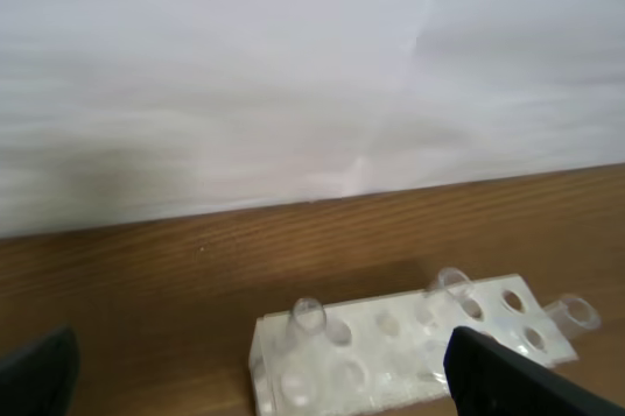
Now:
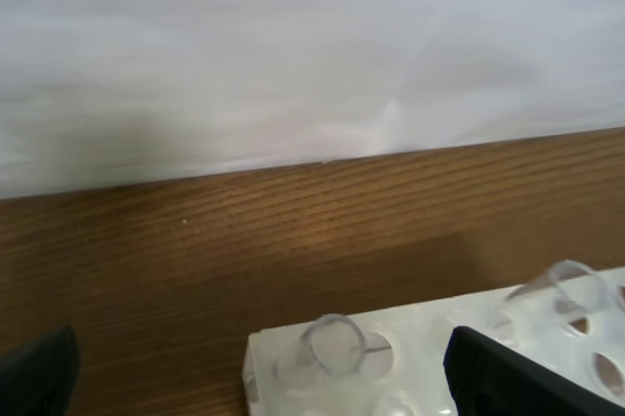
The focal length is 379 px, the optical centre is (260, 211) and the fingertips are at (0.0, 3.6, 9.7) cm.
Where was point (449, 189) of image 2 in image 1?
[409, 223]
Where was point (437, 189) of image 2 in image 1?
[400, 223]
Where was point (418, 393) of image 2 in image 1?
[368, 361]
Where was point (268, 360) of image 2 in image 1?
[269, 336]
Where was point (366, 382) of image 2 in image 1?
[332, 350]
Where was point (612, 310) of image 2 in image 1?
[498, 306]
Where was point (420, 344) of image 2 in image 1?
[369, 328]
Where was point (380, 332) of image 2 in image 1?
[342, 319]
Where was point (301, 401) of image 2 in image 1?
[289, 359]
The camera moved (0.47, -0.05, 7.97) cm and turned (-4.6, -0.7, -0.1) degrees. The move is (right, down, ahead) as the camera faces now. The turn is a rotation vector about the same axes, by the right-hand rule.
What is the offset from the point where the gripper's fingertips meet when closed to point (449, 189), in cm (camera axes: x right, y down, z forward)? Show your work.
Match in image 1: (409, 223)
Lens distortion: small
Corrected for the turn = (409, 223) rotated by (4.6, 0.7, 0.1) degrees = (414, 193)
Shift in x = 414 - 449 = -35 px
Pixels from centre = 414 - 260 = 154 px
Depth = (focal length * move right - pixels from centre * move ahead) / shift = (379 * 0.47 - 154 * 7.97) / (-35) = (178.13 - 1227.38) / (-35) = -1049.25 / (-35) = 30.0 cm
Right of the camera = (x - centre x) * depth / focal length = (449 - 260) * 30.0 / 379 = 15.0 cm
Down from the camera = (y - centre y) * depth / focal length = (189 - 211) * 30.0 / 379 = -1.7 cm
From the fingertips = (right, down, depth) - fingertips = (15.0, -1.7, 30.0) - (0.0, 3.6, 9.7) = (15.0, -5.3, 20.3) cm
Would the fingertips close on that exact spot? no
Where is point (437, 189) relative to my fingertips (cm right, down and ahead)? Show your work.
Match in image 1: (400, 223)
Lens distortion: small
Corrected for the turn = (400, 223) rotated by (4.6, 0.7, 0.1) degrees = (405, 193)
Shift in x = 405 - 437 = -32 px
Pixels from centre = 405 - 260 = 145 px
Depth = (focal length * move right - pixels from centre * move ahead) / shift = (379 * 0.47 - 145 * 7.97) / (-32) = (178.13 - 1155.65) / (-32) = -977.52 / (-32) = 30.5 cm
Right of the camera ~ 14.4 cm
Down from the camera ~ -1.8 cm
From the fingertips = (right, down, depth) - fingertips = (14.4, -1.8, 30.5) - (0.0, 3.6, 9.7) = (14.4, -5.4, 20.8) cm
Would the fingertips close on that exact spot? no
